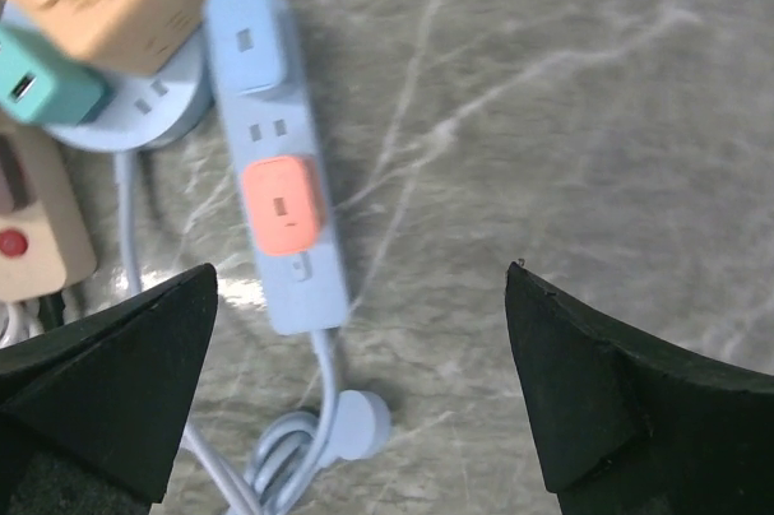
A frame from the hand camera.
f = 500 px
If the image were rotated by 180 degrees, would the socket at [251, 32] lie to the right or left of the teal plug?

Left

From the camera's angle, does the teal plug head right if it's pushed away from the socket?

No

